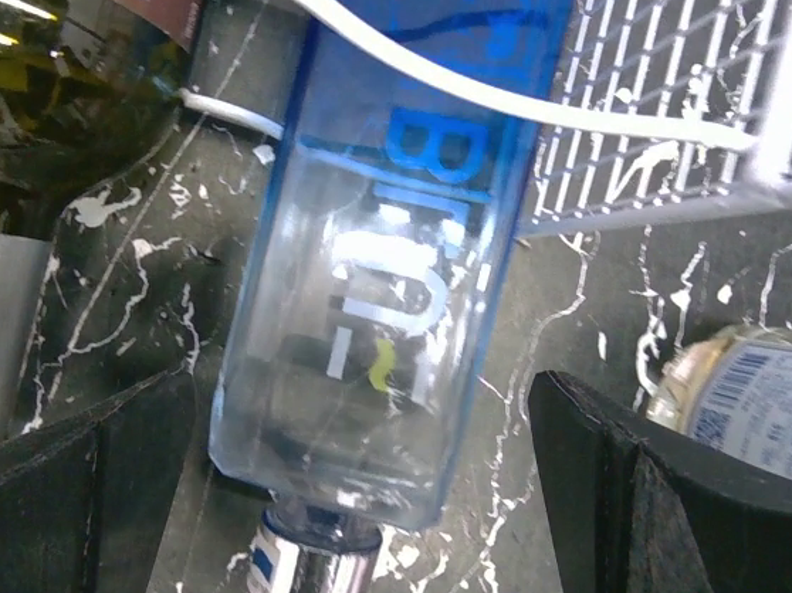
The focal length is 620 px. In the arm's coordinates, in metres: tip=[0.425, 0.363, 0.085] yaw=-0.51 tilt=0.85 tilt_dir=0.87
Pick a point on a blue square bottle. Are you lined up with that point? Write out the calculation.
Blue square bottle: pixel (389, 278)
Spot straight below the gripper: (363, 384)
Offset right in the picture ~ 0.005 m
Offset up in the picture ~ 0.026 m
Picture right, in the arm's axes = (cos(yaw), sin(yaw)) = (cos(-0.51), sin(-0.51)) = (0.873, -0.488)
Picture up, in the arm's axes = (-sin(yaw), cos(yaw)) = (0.488, 0.873)
Move = offset right * picture right + offset up * picture up = 0.005 * (0.873, -0.488) + 0.026 * (0.488, 0.873) = (0.017, 0.020) m
Target = tip + move = (0.425, 0.363) + (0.017, 0.020) = (0.442, 0.383) m
Distance to move = sqrt(0.017**2 + 0.020**2) = 0.026 m
Lined up (within 0.02 m)? 0.026 >= 0.02, so no
